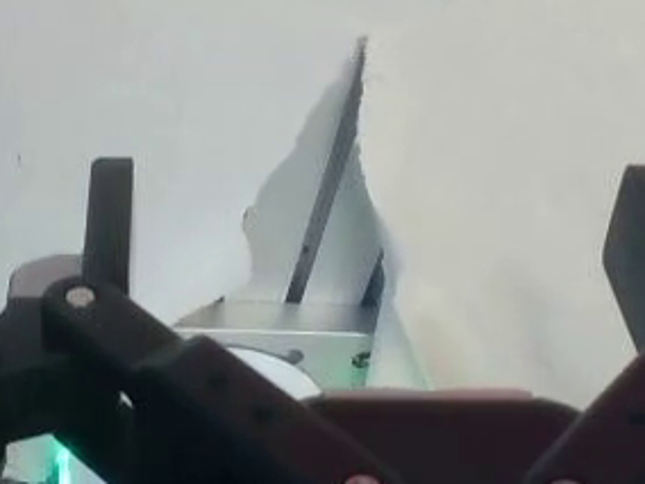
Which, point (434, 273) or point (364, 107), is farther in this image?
point (434, 273)

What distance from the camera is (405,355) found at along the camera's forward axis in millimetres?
674

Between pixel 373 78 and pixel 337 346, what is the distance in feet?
0.523

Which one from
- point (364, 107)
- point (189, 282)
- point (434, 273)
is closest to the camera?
point (364, 107)

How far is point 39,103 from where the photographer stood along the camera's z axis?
0.580m

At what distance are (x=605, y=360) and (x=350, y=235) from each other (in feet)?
0.603

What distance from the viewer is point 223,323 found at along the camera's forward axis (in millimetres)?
670

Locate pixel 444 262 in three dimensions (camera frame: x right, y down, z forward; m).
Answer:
(0.060, 0.010, 0.692)

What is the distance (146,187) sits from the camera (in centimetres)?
61.9

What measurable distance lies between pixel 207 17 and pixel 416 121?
11.0 cm

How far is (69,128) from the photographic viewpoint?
591 mm

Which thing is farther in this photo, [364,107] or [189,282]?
[189,282]

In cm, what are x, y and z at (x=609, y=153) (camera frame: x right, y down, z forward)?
(13.1, -4.0, 65.7)

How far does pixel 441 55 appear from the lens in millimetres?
598

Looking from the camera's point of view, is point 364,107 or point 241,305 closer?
point 364,107

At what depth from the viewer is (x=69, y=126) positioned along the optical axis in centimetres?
59.0

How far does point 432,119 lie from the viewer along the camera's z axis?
62.3cm

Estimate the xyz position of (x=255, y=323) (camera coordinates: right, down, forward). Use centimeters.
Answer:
(-3.3, 4.0, 68.1)

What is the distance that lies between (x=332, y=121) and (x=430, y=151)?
50mm

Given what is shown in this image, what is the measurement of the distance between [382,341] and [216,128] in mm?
148

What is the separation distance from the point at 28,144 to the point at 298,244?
0.143 m

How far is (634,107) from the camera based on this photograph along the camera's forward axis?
0.640 meters

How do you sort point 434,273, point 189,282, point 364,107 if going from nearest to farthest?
point 364,107 < point 189,282 < point 434,273
